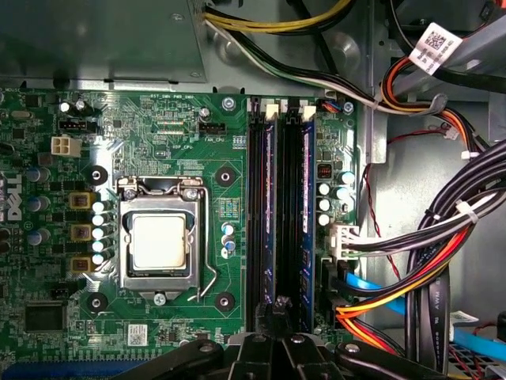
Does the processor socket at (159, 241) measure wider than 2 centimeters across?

yes

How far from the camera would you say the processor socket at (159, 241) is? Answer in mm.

It's roughly 181 millimeters from the lens.

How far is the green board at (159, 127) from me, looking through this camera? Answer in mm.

Around 185 millimeters.

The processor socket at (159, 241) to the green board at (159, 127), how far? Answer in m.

~0.067 meters

